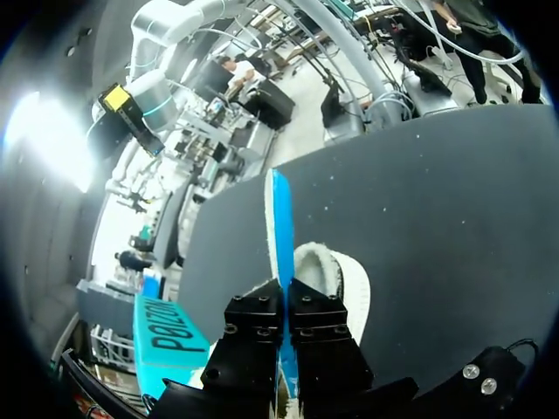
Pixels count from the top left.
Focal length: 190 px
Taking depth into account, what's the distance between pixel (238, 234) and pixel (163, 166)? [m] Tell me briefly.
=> Around 4.891 m.
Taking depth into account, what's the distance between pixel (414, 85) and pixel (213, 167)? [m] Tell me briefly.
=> Around 3.054 m.
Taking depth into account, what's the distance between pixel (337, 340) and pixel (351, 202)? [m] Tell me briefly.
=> Around 0.162 m.
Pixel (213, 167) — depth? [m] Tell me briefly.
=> 2.976 m, roughly.
